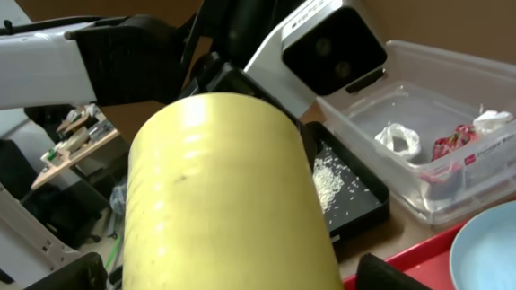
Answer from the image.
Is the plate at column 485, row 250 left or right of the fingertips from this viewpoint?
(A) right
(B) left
A
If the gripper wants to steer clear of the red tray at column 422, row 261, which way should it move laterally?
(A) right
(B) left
B
